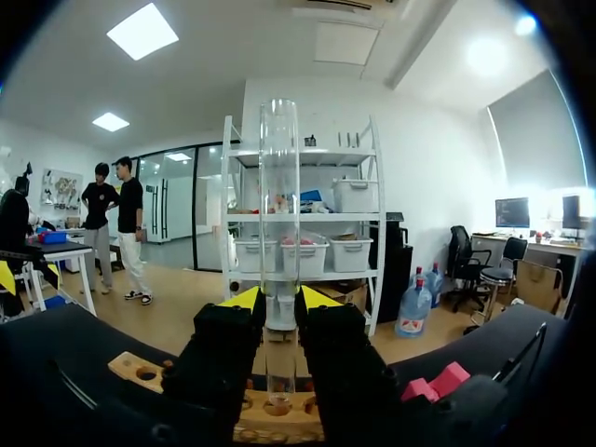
depth of the test tube located at [279, 241]
Report lengths in metres. A rough figure will do. Just the number. 0.1
am i right that the surface at [283, 211] is further from camera than the surface at [185, 213]
(Y/N) N
I need to know if the surface at [154, 324] is closer than 0.7 m to the camera. (Y/N) N
Is the surface at [208, 140] less than 2 m from the camera? (Y/N) N
Need depth of the surface at [375, 267] from the camera. Report lengths in metres. A rough figure will do. Just the number. 1.4
Give me the depth of the surface at [174, 228]. Report lengths in metres. A rough figure will do. Just the number. 3.4
What's the depth to the surface at [159, 185]? Report lengths in metres. A rough figure will do. Just the number. 3.5
